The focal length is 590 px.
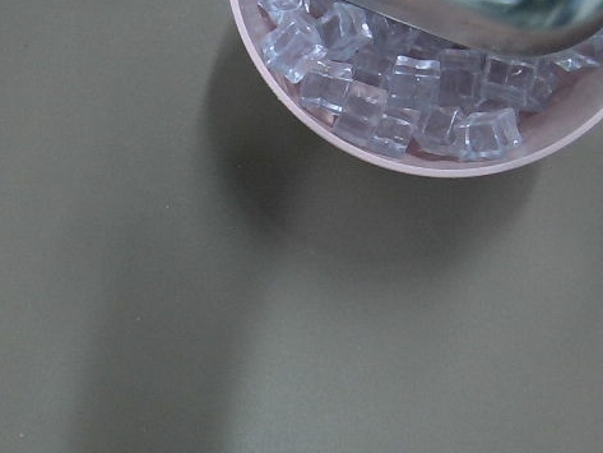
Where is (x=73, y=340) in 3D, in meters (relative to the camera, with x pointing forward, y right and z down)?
(0.337, -0.131, 0.065)

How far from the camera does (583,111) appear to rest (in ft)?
0.875

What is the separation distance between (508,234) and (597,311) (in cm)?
6.8

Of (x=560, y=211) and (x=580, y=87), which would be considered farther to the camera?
(x=560, y=211)

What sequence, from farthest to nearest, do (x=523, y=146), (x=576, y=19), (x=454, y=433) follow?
(x=454, y=433) → (x=523, y=146) → (x=576, y=19)

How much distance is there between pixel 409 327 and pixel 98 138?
0.690ft

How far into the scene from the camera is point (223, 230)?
34.0 centimetres

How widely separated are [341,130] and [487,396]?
0.174 meters

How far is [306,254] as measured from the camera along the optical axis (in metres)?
0.340

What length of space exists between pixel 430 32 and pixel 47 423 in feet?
0.962

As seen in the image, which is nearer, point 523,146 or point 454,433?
point 523,146

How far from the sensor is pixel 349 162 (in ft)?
1.123

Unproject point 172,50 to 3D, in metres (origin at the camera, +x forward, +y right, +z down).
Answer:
(0.344, -0.075, -0.103)

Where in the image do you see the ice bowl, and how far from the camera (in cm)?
(437, 169), 25.6 cm

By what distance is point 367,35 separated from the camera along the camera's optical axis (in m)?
0.286

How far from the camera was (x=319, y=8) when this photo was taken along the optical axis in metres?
0.291

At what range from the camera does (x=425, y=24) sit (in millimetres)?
269

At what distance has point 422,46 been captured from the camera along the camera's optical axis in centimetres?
28.6
